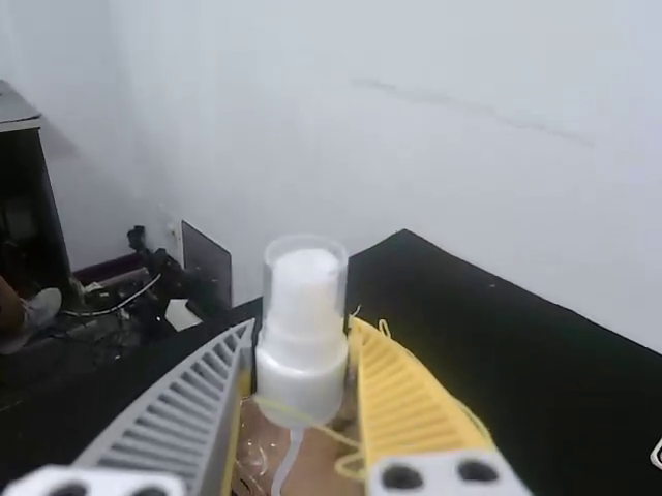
How far does the spot at x=218, y=214 lie from the point of view of this shot?
A. 9 feet B. 4 feet
B. 4 feet
From this vantage point, how far off is the spot at x=85, y=54?
A. 7 feet B. 4 feet
B. 4 feet
How far is the spot at x=240, y=261 located from the spot at x=532, y=147?
A. 5 feet B. 3 feet C. 1 foot D. 2 feet
B. 3 feet
Range to the spot at x=240, y=261?
A. 2 feet B. 8 feet C. 1 foot D. 4 feet
D. 4 feet
What's the range from the camera to the spot at x=469, y=291?
A. 4 feet B. 2 feet
B. 2 feet
Of the spot at x=532, y=147 and the spot at x=652, y=450, which has the smaller depth?
A. the spot at x=532, y=147 B. the spot at x=652, y=450
B. the spot at x=652, y=450
Find the depth of the spot at x=14, y=172.
A. 7 feet B. 5 feet
B. 5 feet
